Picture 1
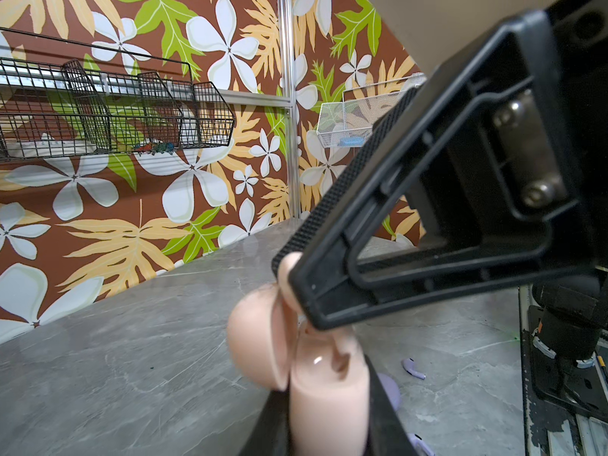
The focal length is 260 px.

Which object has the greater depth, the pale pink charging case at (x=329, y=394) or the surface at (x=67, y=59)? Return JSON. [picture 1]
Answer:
{"estimate": "surface at (x=67, y=59)"}
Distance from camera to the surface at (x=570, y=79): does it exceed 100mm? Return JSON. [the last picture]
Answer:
{"estimate": false}
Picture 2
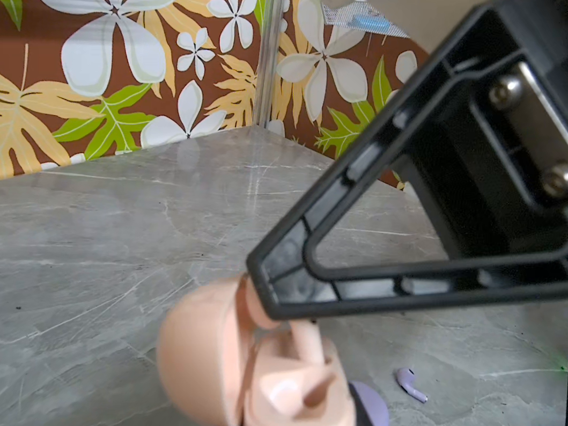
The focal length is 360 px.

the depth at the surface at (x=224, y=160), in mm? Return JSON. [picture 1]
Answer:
{"estimate_mm": 768}
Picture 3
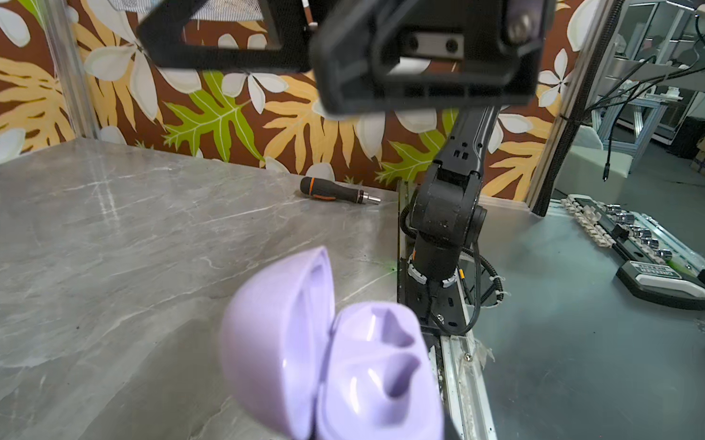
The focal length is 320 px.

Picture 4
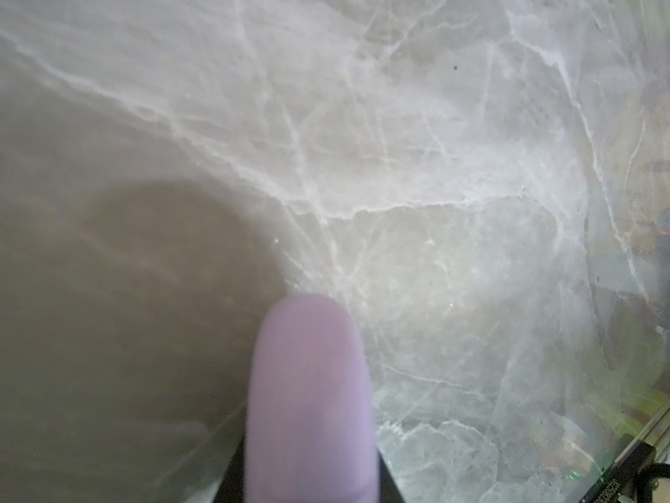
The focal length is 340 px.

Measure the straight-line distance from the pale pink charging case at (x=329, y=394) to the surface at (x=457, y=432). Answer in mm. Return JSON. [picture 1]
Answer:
{"estimate_mm": 334}
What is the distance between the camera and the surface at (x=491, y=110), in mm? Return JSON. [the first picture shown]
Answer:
{"estimate_mm": 62}
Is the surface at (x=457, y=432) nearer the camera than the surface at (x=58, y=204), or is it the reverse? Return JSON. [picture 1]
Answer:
{"estimate": "surface at (x=457, y=432)"}
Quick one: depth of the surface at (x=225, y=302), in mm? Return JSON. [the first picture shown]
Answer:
{"estimate_mm": 529}
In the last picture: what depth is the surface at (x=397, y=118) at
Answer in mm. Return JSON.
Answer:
{"estimate_mm": 105}
